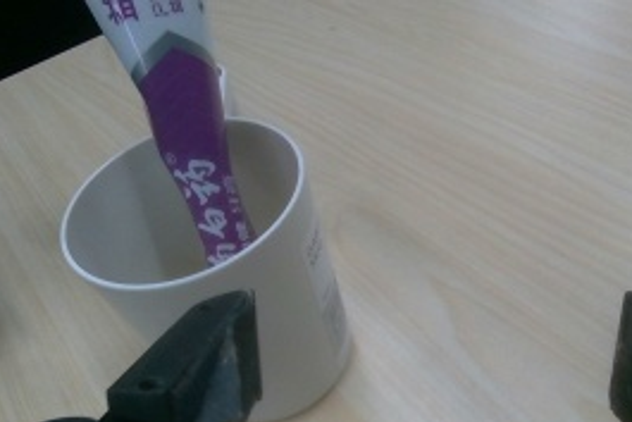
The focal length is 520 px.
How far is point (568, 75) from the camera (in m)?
0.342
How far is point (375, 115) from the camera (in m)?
0.341
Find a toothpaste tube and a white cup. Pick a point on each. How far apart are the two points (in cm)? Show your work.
Toothpaste tube: pixel (156, 29), depth ≈ 14.0 cm
White cup: pixel (129, 239), depth ≈ 18.2 cm
Offset across the image ≈ 6.0 cm
Depth offset = 18.2 − 14.0 = 4.2 cm
Total distance = √(offset across the image² + depth offset²) = √(6.0² + 4.2²) = 7.3 cm
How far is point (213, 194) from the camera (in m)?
0.158
